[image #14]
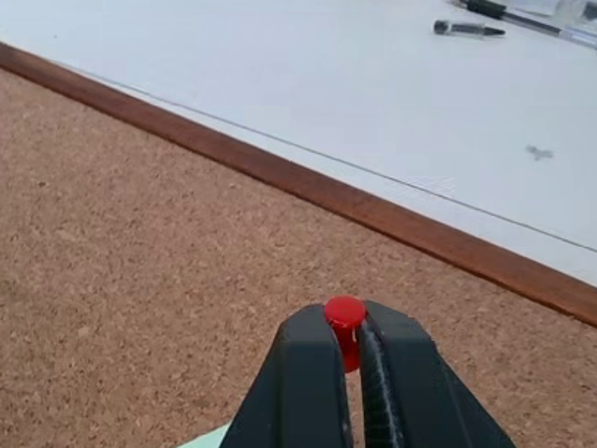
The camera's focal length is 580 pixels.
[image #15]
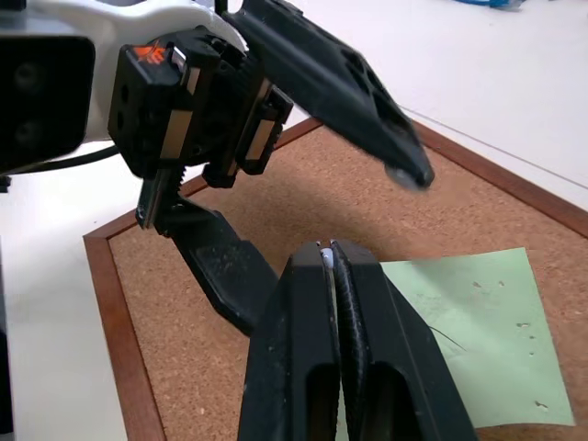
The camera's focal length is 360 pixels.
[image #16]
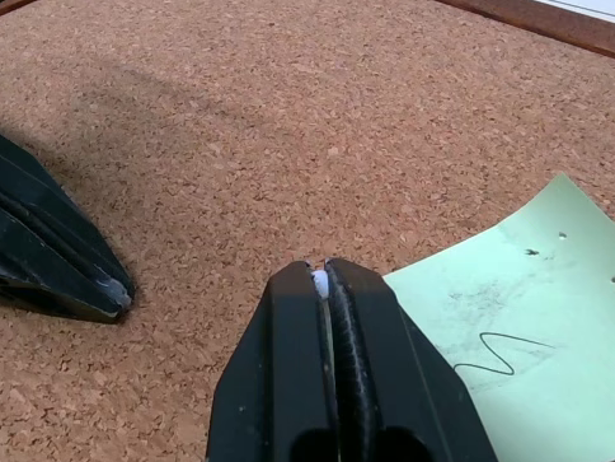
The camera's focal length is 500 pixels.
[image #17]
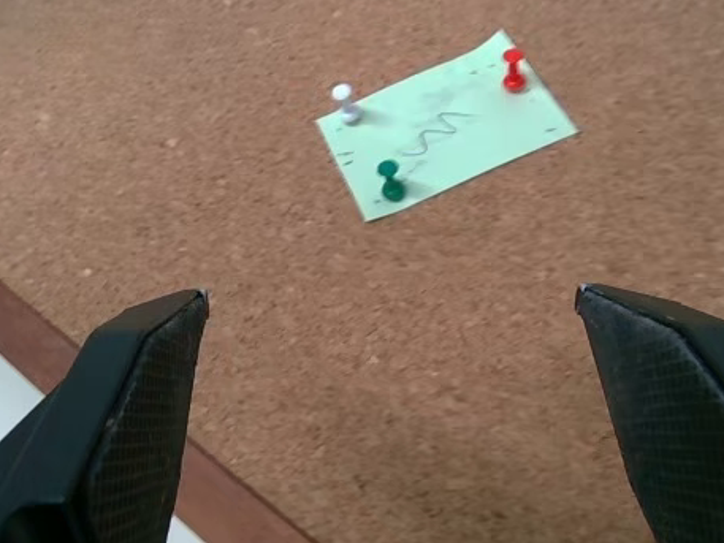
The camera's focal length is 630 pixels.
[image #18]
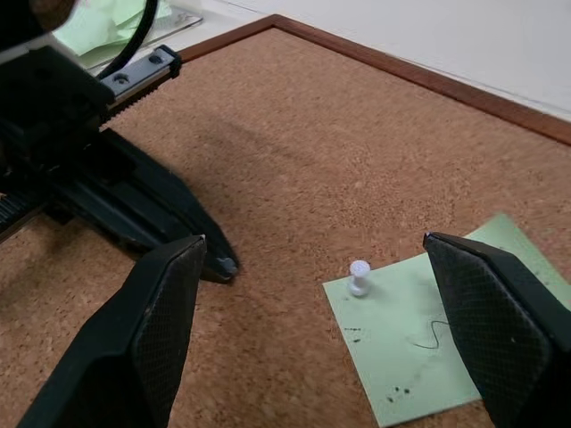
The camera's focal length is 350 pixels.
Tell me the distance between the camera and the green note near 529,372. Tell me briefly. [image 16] Depth: 10.3 cm.
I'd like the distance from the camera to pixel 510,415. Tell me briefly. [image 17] Somewhere near 17.0 cm.
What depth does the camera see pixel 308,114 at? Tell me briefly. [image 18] Approximately 20.8 cm.
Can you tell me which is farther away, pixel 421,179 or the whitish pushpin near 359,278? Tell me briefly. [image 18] Pixel 421,179 sits farther back.
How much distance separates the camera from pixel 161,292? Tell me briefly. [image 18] Around 6.9 cm.
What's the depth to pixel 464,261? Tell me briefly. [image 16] 12.1 cm, roughly.
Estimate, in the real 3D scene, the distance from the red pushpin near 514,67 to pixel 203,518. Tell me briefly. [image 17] It comes to 17.2 cm.
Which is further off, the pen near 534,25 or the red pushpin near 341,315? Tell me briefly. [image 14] My answer is the pen.
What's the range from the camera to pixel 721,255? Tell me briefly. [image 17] Around 17.9 cm.
